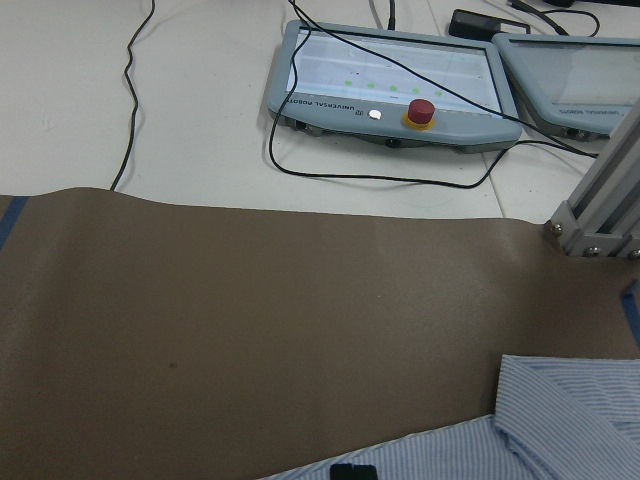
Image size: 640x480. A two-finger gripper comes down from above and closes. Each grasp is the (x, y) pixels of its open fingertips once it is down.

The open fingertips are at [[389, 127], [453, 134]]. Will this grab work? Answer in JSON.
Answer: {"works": false, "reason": "misses"}

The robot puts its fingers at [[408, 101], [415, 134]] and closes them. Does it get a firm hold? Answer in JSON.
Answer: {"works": true}

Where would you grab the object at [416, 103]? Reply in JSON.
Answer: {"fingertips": [[398, 112], [440, 124]]}

